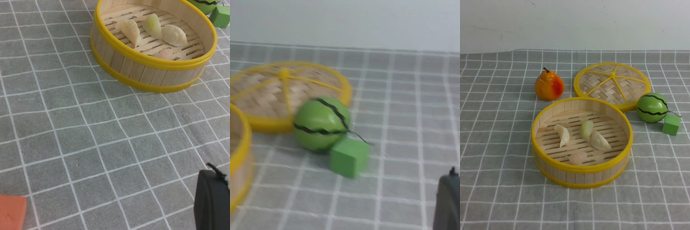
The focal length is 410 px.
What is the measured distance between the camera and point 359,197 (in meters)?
0.472

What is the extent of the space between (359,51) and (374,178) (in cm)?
34.5

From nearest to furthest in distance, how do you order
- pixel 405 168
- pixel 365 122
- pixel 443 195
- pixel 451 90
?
pixel 443 195 → pixel 405 168 → pixel 365 122 → pixel 451 90

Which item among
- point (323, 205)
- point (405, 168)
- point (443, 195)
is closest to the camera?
point (443, 195)

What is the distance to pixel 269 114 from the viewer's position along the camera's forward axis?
58.7cm

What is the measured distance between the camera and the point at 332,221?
43.7 cm

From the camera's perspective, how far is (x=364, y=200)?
0.468m

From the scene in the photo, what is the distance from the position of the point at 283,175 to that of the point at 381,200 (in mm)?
122

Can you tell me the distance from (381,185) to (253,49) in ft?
1.431

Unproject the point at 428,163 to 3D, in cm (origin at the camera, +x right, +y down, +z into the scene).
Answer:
(10.4, 6.1, 53.2)

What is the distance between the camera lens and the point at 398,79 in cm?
73.4

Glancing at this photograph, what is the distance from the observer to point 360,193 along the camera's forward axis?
47.7 cm

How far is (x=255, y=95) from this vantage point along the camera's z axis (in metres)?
0.622

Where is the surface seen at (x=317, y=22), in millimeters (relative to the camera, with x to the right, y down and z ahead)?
(-52, -177, 778)

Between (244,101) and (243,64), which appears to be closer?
(244,101)

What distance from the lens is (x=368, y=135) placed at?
58.2cm

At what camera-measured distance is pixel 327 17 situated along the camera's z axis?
0.771 metres

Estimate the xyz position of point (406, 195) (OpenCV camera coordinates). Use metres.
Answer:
(0.069, 0.091, 0.478)

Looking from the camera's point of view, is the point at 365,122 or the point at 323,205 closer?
the point at 323,205

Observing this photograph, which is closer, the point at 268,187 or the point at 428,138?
the point at 268,187

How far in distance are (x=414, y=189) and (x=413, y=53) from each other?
35.5 centimetres

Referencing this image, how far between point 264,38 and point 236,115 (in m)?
0.339

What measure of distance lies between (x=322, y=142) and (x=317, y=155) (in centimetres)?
3.7
